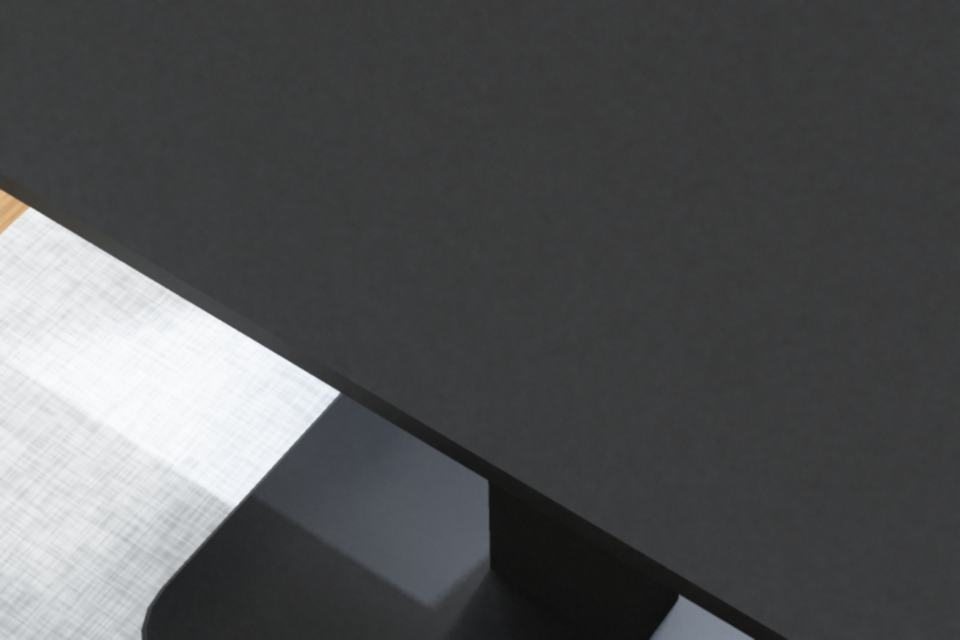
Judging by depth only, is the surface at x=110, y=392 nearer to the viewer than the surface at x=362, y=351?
no
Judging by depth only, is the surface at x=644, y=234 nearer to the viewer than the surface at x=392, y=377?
yes
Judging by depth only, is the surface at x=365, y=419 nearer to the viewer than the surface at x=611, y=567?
no
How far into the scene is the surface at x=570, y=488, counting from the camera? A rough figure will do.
roughly 507 millimetres
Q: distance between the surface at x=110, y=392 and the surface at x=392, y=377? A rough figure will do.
roughly 166 millimetres
